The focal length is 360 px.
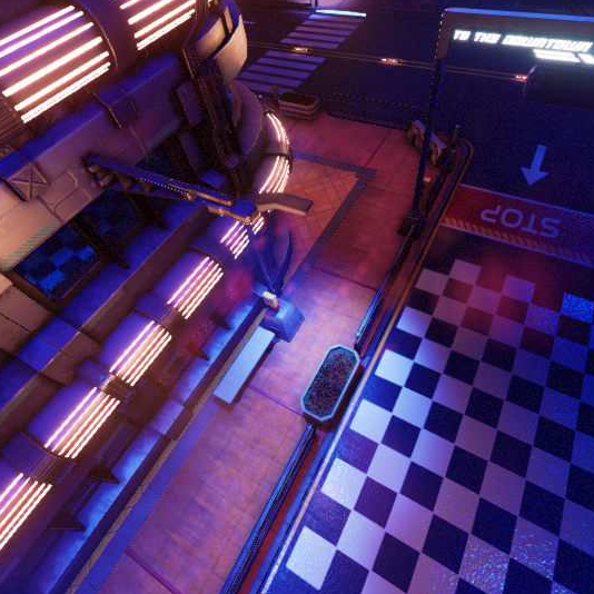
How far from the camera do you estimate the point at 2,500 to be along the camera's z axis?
5978 millimetres

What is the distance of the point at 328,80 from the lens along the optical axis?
21.6 m

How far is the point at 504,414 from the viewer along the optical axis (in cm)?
995

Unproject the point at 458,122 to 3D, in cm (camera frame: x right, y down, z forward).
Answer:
(827, -888, 1756)

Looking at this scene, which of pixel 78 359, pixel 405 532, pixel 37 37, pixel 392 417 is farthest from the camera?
pixel 392 417

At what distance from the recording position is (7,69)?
3.88 metres

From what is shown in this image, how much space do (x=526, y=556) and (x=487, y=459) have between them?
2102 mm

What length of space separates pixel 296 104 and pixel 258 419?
16.0 m

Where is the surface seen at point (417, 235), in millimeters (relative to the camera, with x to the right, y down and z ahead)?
(4672, -2390, 13456)

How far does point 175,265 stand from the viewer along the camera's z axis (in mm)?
8231

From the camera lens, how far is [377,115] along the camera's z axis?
18899mm

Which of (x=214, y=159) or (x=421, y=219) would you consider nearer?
(x=214, y=159)

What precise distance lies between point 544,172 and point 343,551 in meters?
16.2

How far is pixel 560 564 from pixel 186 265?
36.1ft

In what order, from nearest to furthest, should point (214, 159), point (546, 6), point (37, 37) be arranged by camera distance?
point (37, 37) → point (214, 159) → point (546, 6)

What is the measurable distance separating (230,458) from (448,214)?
1211 centimetres

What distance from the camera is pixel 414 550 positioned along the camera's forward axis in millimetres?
8653

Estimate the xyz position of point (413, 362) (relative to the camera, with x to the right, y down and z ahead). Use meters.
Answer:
(3.71, 2.06, 11.18)

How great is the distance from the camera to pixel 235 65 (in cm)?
777

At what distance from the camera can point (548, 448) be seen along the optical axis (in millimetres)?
9323

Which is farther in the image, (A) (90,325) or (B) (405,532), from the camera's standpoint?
(B) (405,532)

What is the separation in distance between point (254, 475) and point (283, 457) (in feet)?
2.93

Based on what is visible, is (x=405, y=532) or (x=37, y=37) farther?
(x=405, y=532)
